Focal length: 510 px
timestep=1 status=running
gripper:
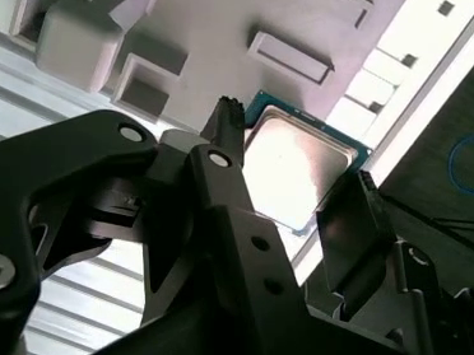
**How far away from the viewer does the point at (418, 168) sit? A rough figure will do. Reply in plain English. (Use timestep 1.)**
The estimated depth of the point at (418, 168) from the camera is 1.35 m.

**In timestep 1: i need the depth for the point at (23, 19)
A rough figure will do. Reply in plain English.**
Looking through the camera, the point at (23, 19) is about 0.31 m away.

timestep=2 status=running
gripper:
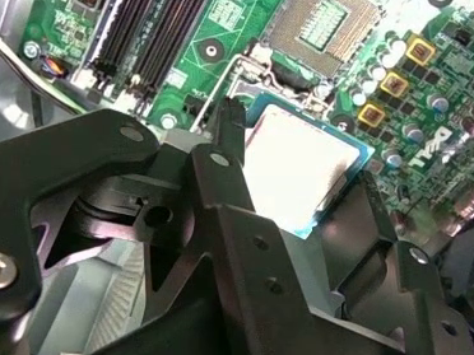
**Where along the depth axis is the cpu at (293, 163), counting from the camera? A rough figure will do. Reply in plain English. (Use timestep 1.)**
The z-distance from the camera to the cpu at (293, 163) is 0.15 m.

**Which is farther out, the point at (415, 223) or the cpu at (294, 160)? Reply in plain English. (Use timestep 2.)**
Between the point at (415, 223) and the cpu at (294, 160), the more distant from the lens is the point at (415, 223).

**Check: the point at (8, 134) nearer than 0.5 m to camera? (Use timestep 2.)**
Yes

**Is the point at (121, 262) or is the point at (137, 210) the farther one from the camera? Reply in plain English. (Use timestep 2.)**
Between the point at (121, 262) and the point at (137, 210), the object deeper in the scene is the point at (121, 262).

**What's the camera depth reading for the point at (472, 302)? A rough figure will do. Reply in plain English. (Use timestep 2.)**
The depth of the point at (472, 302) is 0.11 m.

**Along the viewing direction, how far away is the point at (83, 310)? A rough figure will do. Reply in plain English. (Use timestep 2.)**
The range from the camera to the point at (83, 310) is 0.29 m.

